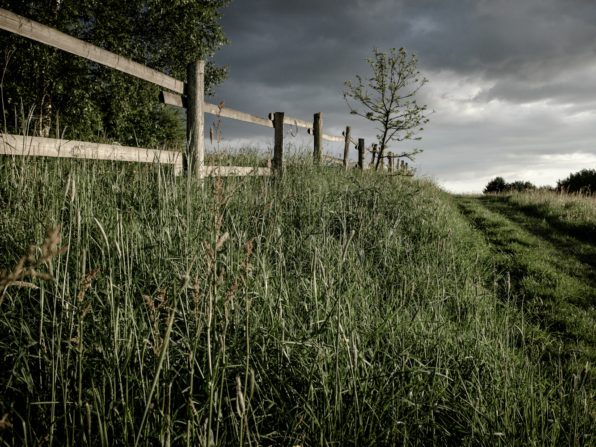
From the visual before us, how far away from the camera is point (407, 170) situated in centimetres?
1504

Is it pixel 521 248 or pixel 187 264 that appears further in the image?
pixel 521 248

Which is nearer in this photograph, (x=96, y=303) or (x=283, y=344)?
(x=283, y=344)

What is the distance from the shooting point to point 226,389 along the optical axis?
1.63 metres

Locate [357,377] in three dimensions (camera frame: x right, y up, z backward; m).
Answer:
(0.26, -0.68, -1.60)

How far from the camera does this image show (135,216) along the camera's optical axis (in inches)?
111

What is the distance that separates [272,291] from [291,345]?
40 centimetres

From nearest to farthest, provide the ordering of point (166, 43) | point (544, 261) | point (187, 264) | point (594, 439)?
point (187, 264) → point (594, 439) → point (544, 261) → point (166, 43)

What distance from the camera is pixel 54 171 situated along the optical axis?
3.00m

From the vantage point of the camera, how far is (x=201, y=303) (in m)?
1.70

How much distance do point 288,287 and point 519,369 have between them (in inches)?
60.6

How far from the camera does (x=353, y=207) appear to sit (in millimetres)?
4911

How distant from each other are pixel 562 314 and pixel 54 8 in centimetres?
1731

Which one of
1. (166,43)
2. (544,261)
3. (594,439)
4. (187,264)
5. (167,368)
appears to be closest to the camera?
(167,368)

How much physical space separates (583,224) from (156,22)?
63.1 feet

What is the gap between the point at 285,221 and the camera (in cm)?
405

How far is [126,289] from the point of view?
1.54 m

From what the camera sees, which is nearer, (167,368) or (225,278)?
(167,368)

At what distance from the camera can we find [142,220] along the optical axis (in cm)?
266

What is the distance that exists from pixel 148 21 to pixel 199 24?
2.43 metres

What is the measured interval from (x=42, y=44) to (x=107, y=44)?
3404 mm

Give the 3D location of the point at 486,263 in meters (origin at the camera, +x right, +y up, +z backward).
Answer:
(2.80, -0.59, -5.30)

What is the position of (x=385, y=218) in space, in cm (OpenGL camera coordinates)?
(124, 7, -508)
